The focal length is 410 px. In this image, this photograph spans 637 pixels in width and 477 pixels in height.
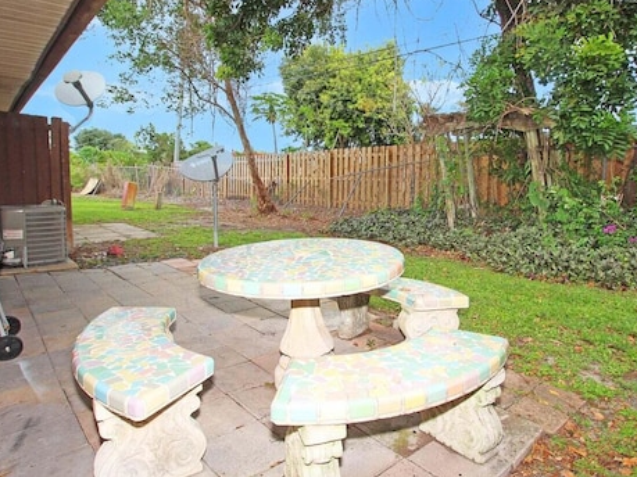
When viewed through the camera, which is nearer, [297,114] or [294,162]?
[294,162]

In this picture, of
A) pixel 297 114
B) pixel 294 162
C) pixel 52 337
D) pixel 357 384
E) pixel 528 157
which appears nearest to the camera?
pixel 357 384

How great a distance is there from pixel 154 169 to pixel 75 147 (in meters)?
19.7

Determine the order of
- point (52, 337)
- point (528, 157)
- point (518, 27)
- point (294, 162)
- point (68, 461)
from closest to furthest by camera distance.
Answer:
point (68, 461), point (52, 337), point (518, 27), point (528, 157), point (294, 162)

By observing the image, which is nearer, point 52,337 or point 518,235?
point 52,337

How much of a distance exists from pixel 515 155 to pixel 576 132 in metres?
1.52

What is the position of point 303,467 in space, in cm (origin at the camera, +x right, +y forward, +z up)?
(-4, 131, -71)

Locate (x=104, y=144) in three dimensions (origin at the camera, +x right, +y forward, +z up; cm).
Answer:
(-1837, 3678, 818)

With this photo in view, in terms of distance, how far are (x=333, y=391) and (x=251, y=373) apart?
1.17m

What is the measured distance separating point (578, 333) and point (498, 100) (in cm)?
311

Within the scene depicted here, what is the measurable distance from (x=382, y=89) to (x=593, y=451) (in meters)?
12.4

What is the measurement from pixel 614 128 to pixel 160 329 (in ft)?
14.6

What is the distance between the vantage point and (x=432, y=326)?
219 cm

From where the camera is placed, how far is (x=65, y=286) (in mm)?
4126

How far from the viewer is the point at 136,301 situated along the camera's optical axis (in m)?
3.62

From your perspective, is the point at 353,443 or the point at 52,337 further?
the point at 52,337

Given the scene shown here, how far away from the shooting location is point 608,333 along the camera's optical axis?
278 cm

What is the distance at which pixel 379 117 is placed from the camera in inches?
481

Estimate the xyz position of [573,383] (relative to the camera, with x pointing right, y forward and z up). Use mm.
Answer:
(1382, 2167, -781)

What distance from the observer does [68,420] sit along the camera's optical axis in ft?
6.41

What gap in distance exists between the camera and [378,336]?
280 centimetres

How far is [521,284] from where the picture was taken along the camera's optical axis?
400 cm

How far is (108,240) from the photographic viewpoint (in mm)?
6694
